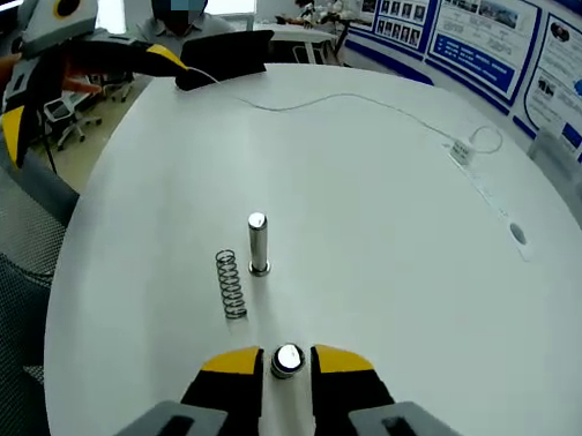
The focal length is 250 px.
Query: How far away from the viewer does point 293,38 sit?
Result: About 1601 mm from the camera.
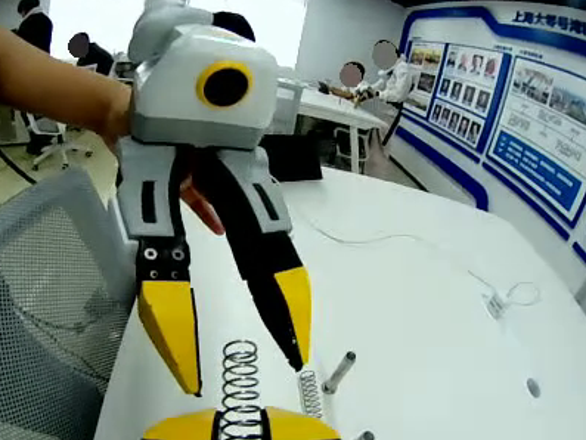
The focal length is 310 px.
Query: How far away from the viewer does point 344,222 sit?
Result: About 612 mm from the camera.
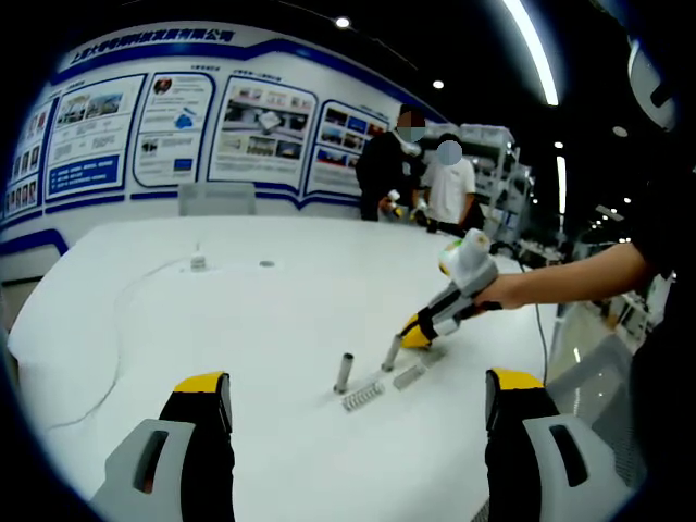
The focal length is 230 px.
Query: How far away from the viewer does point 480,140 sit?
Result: About 1930 mm from the camera.
